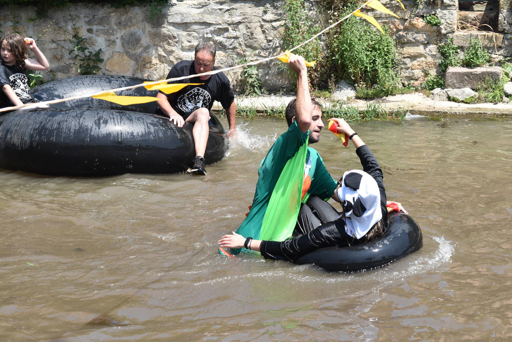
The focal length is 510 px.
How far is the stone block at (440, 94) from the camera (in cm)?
861.7
